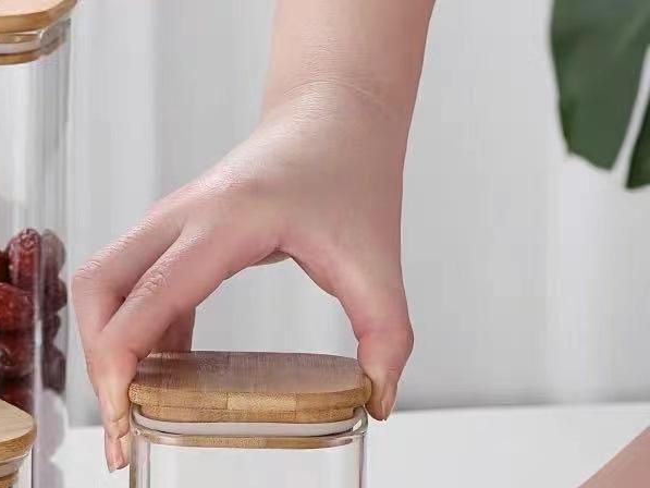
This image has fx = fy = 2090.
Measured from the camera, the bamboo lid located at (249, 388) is 69cm away.
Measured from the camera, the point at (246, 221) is 71cm away.
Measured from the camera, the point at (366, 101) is 77cm away.
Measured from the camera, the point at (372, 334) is 72cm away.
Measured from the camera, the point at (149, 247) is 72cm away.
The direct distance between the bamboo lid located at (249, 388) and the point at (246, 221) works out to 6cm.
